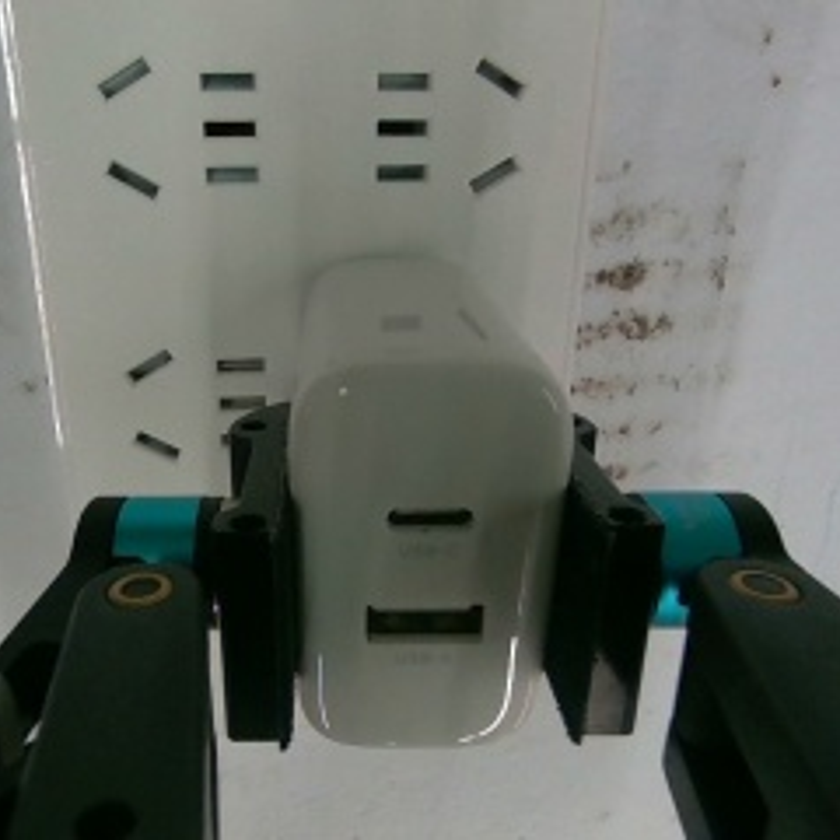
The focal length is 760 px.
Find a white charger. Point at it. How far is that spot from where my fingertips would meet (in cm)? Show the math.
Where the fingertips would meet: pixel (384, 463), depth ≈ 11.2 cm
White charger: pixel (432, 425), depth ≈ 7.7 cm
Forward = object depth − fingertip depth = 7.7 − 11.2 = -3.5 cm
Right of the fingertips ≈ 0.2 cm
Down from the fingertips ≈ -0.6 cm
Distance = √(forward² + right² + down²) = √((-3.5)² + 0.2² + (-0.6)²) = 3.6 cm
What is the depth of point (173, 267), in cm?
11.6
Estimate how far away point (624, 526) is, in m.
0.076
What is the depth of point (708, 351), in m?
0.162
